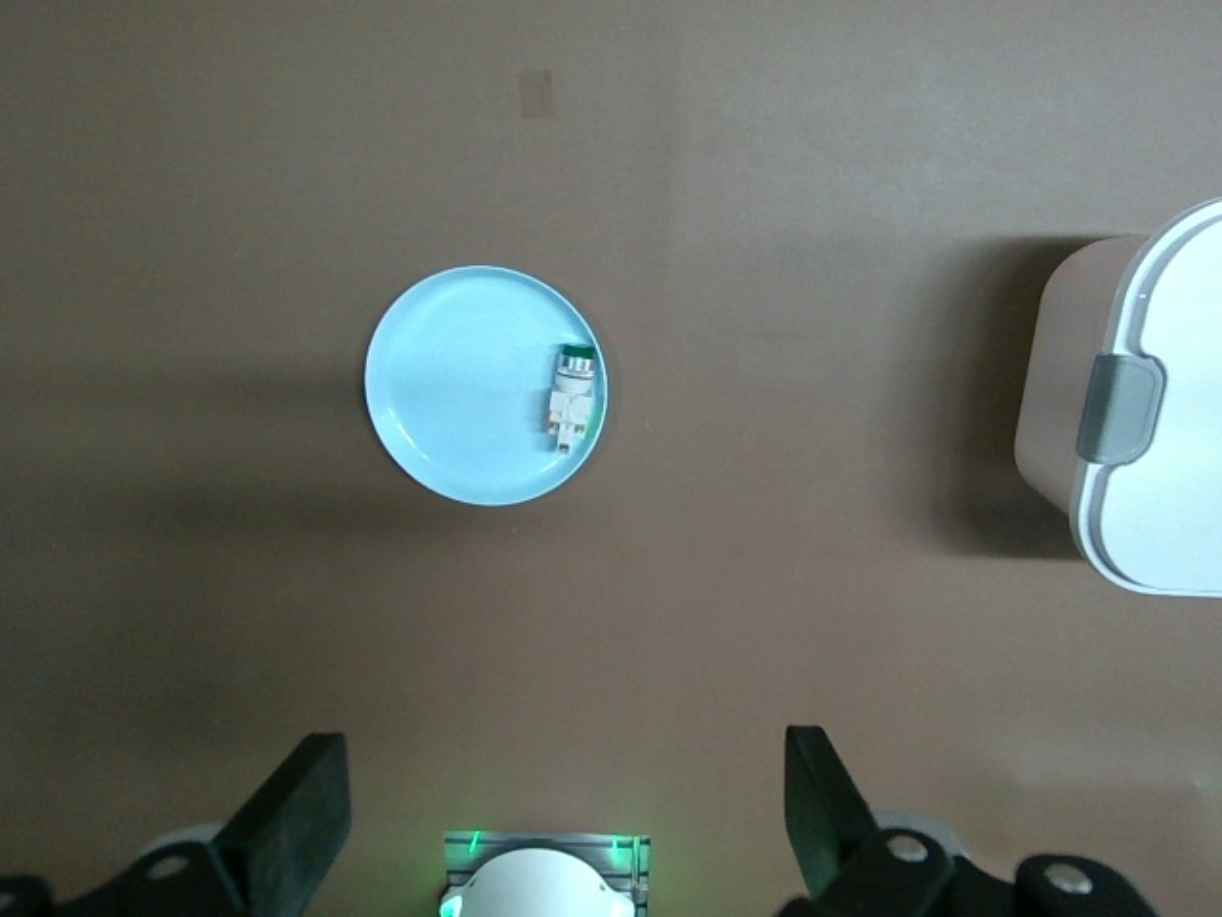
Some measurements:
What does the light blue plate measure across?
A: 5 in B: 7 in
B: 7 in

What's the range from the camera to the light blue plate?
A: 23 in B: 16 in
A: 23 in

